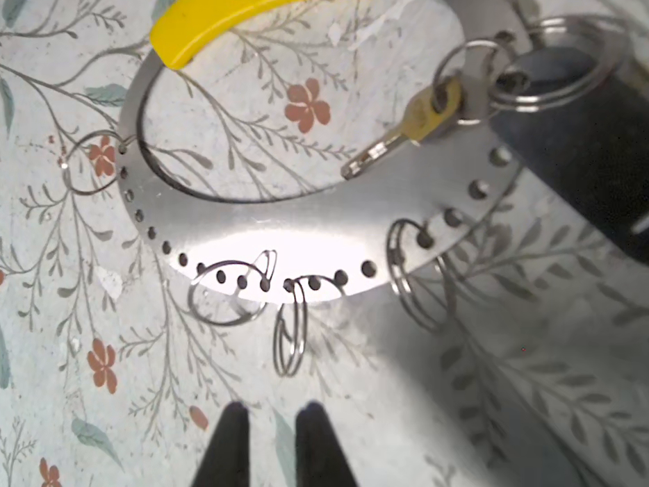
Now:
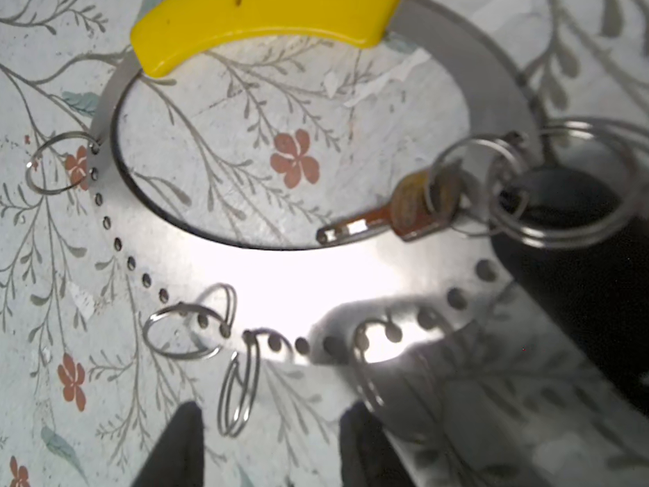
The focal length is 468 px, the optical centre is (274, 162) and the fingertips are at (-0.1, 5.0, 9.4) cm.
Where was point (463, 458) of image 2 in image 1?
[485, 348]
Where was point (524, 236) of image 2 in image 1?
[522, 105]
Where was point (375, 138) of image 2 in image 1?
[378, 72]
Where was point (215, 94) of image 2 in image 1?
[229, 63]
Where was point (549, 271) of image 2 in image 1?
[546, 141]
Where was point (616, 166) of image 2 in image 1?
[589, 43]
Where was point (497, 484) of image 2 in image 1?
[518, 365]
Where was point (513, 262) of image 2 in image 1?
[516, 141]
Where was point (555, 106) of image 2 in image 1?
[531, 14]
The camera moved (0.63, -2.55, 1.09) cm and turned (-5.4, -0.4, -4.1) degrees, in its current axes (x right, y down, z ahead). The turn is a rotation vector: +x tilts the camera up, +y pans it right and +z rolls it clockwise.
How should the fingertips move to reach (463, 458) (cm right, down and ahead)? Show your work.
Match in image 1: (485, 348)
Lens distortion: small
Without the rotation = (485, 348) rotated by (5.4, 0.4, 4.1) degrees = (470, 313)
Disparity in y = 313 - 458 = -145 px
Pixels from centre = 313 - 162 = 151 px
Depth = (focal length × move down - pixels from centre × move ahead) / disparity = (468 × (-2.55) - 151 × 1.09) / (-145) = (-1193.4 - 164.59) / (-145) = -1357.99 / (-145) = 9.4 cm
Right of the camera ≈ 3.8 cm
Down from the camera ≈ 5.6 cm
Offset = (right, down, depth) - fingertips = (3.8, 5.6, 9.4) - (-0.1, 5.0, 9.4) = (3.9, 0.6, 0.0) cm
Between the fingers? maybe
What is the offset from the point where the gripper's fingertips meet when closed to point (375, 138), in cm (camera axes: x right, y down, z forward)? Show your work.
Match in image 1: (378, 72)
Lens distortion: small
Without the rotation = (378, 72) rotated by (5.4, 0.4, 4.1) degrees = (392, 33)
Disparity in y = 33 - 138 = -105 px
Pixels from centre = 33 - 162 = -129 px
Depth = (focal length × move down - pixels from centre × move ahead) / disparity = (468 × (-2.55) - (-129) × 1.09) / (-105) = (-1193.4 - (-140.61)) / (-105) = -1052.79 / (-105) = 10.0 cm
Right of the camera = (x - centre x) × depth / focal length = (375 - 274) × 10.0 / 468 = 2.2 cm
Down from the camera = (y - centre y) × depth / focal length = (138 - 162) × 10.0 / 468 = -0.5 cm
Offset = (right, down, depth) - fingertips = (2.2, -0.5, 10.0) - (-0.1, 5.0, 9.4) = (2.3, -5.5, 0.6) cm
Between the fingers? no
